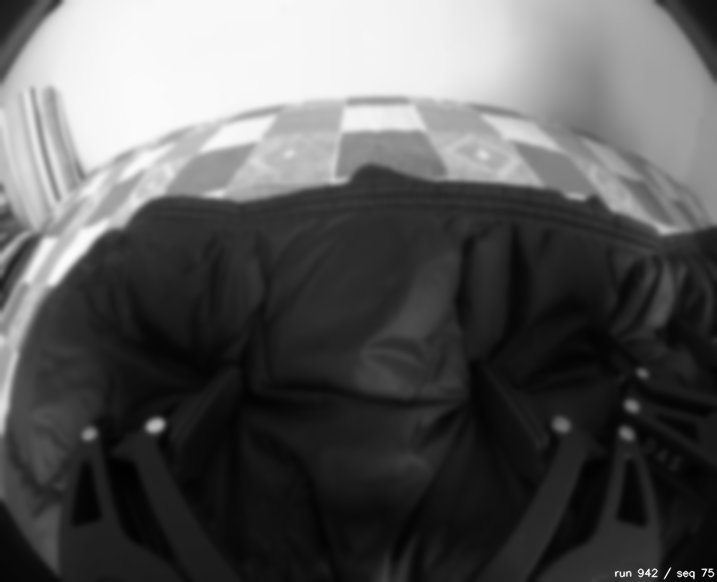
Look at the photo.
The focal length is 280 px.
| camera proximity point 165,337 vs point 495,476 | point 495,476 |
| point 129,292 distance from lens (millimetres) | 91 |
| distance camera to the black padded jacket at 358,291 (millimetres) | 99 |
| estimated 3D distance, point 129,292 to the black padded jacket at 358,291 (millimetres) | 102 |
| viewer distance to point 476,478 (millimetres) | 72 |
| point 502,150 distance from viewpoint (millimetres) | 236 |
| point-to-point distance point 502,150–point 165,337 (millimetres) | 322 |
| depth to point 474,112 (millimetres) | 316 |
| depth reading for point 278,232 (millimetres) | 119 |
